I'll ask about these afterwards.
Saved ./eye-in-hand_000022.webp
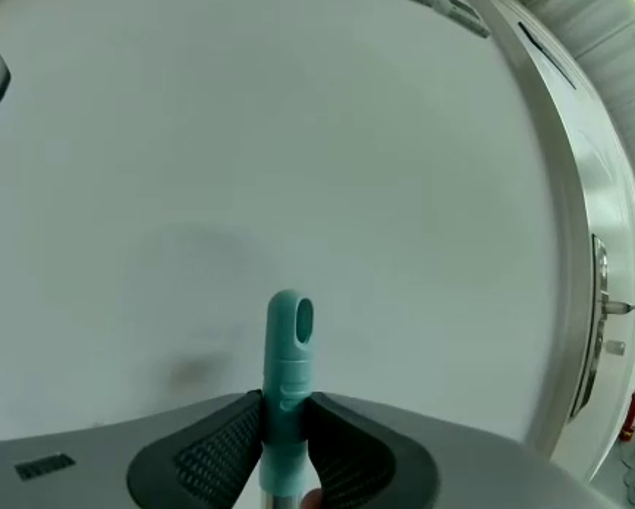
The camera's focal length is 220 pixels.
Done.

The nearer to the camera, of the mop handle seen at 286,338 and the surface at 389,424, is the surface at 389,424.
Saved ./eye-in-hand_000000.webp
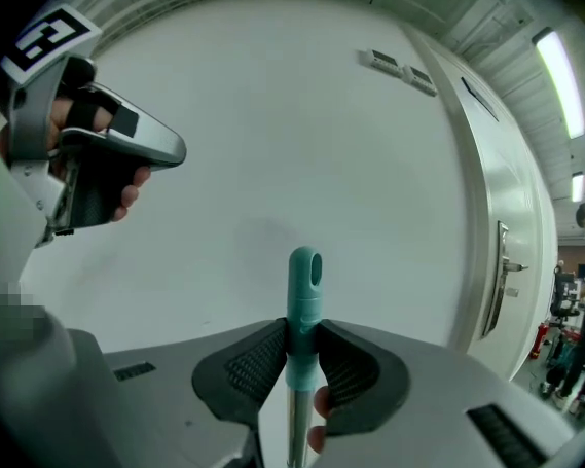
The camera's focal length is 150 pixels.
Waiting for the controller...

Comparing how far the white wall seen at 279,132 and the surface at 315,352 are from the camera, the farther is the white wall seen at 279,132.
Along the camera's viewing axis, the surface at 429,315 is 20.0 centimetres out.
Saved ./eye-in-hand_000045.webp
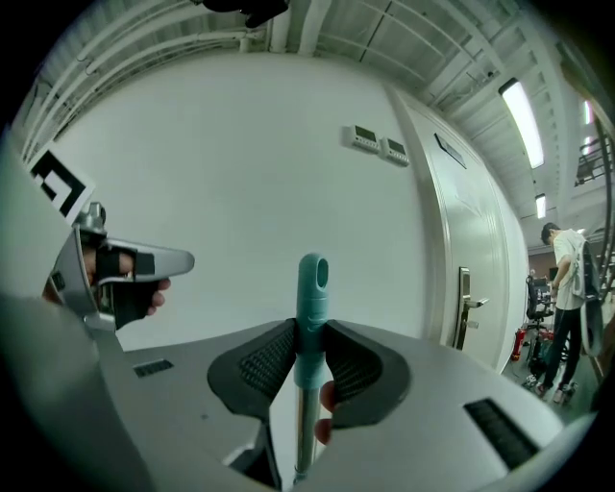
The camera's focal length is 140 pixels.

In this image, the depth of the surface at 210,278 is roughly 22.3 centimetres.
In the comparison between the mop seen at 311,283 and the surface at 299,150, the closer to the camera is the mop seen at 311,283.
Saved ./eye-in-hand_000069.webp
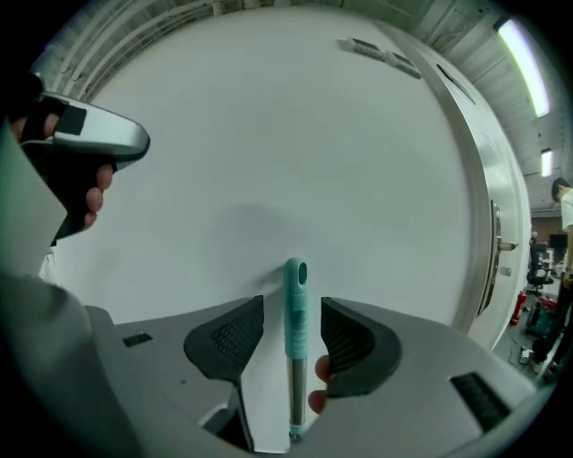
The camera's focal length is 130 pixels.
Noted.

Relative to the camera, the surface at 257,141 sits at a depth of 13.9 centimetres.
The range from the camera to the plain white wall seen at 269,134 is 14.0 centimetres.
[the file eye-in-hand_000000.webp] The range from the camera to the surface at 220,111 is 20.8 centimetres.
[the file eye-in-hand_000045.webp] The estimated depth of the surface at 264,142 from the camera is 29.2 centimetres.
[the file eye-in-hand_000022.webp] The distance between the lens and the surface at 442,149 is 18.2 centimetres.
